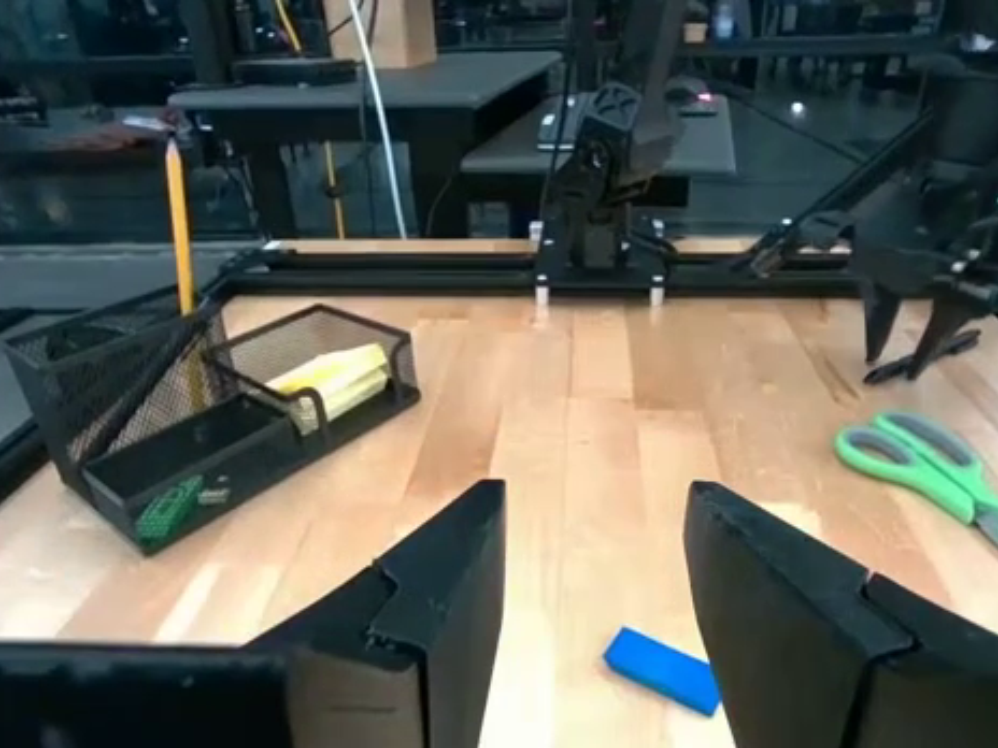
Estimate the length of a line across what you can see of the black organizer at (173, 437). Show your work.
Real size ≈ 21.4 cm
Edge pixels: (52, 459), (370, 322)
Size in pixels = √((370 - 52)² + (459 - 322)²) = 346 px
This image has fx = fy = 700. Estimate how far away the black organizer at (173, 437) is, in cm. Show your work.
Distance = focal length × real size / size in pixels = 700 × 21.4 / 346 = 43.3 cm
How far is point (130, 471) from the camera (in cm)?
39.3
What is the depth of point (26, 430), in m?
0.45
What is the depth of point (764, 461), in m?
0.43
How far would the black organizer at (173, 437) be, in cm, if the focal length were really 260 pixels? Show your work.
Distance = focal length × real size / size in pixels = 260 × 21.4 / 346 = 16.1 cm
